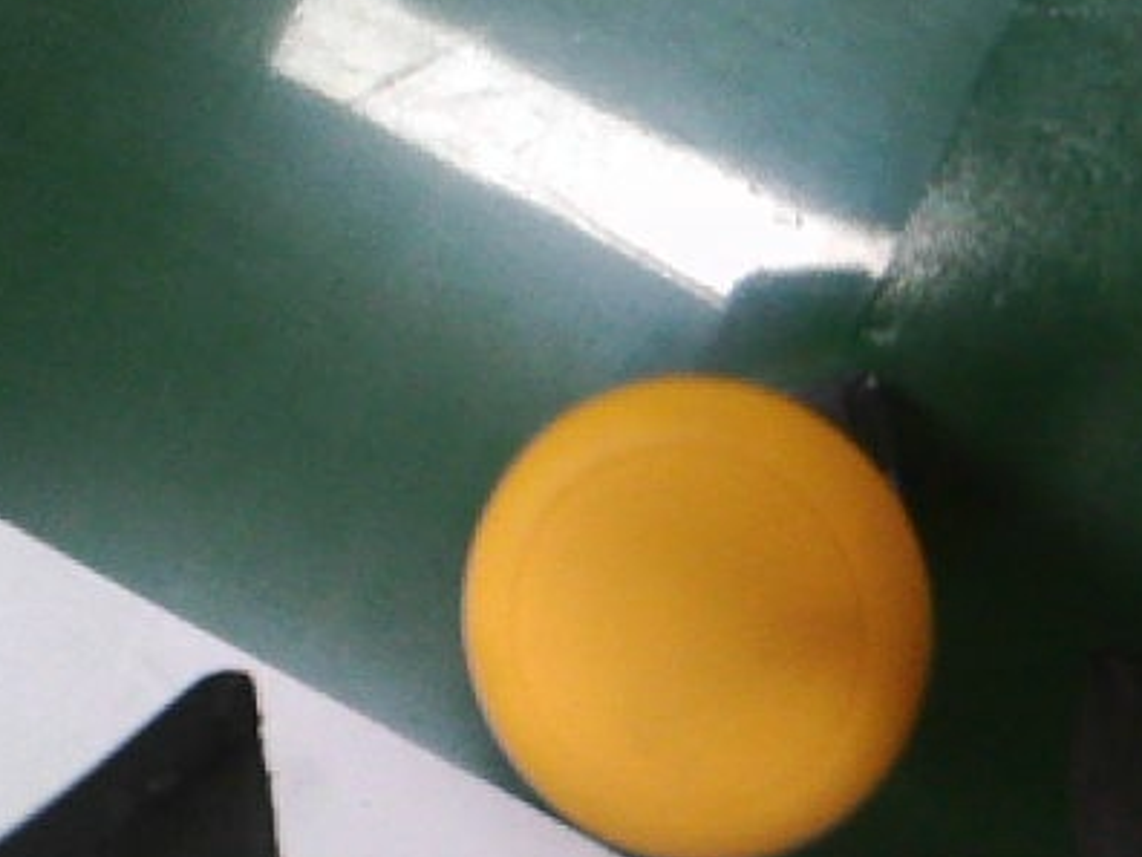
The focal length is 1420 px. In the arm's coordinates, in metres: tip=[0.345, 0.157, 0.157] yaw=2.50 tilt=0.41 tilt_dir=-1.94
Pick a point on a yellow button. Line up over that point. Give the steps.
Yellow button: pixel (693, 604)
Going straight down, the gripper lands at: (699, 771)
Error right in the picture ≈ 0.001 m
Error up in the picture ≈ 0.014 m
Picture right, in the arm's axes = (cos(yaw), sin(yaw)) = (cos(2.50), sin(2.50)) = (-0.801, 0.598)
Picture up, in the arm's axes = (-sin(yaw), cos(yaw)) = (-0.598, -0.801)
Move = error right * picture right + error up * picture up = 0.001 * (-0.801, 0.598) + 0.014 * (-0.598, -0.801) = (-0.009, -0.011) m
New position = tip + move = (0.345, 0.157) + (-0.009, -0.011) = (0.336, 0.146) m
Length of the move = sqrt((-0.009)^2 + (-0.011)^2) = 0.014 m
Already lined up (within 0.02 m)? 0.014 < 0.02, so yes
